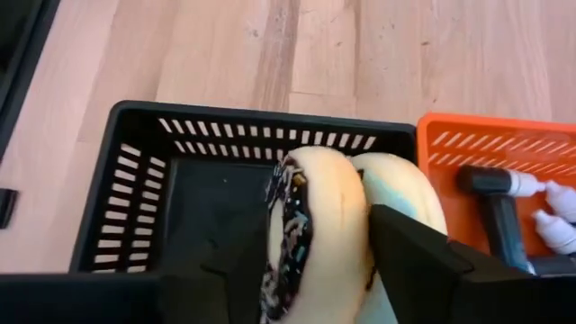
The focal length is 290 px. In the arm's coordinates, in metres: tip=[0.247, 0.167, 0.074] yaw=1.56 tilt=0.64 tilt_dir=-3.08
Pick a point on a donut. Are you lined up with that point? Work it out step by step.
Donut: at (317, 224)
Where the gripper would land, going straight down: (318, 214)
Gap right in the picture ~ -0.002 m
Gap up in the picture ~ -0.005 m
Picture right, in the arm's axes = (cos(yaw), sin(yaw)) = (cos(1.56), sin(1.56)) = (0.011, 1.000)
Picture up, in the arm's axes = (-sin(yaw), cos(yaw)) = (-1.000, 0.011)
Move = gap right * picture right + gap up * picture up = -0.002 * (0.011, 1.000) + (-0.005) * (-1.000, 0.011) = (0.005, -0.002) m
New position = tip + move = (0.247, 0.167) + (0.005, -0.002) = (0.252, 0.165) m
Distance to move = sqrt(0.005**2 + (-0.002)**2) = 0.005 m
Lined up (within 0.02 m)? 0.005 < 0.02, so yes
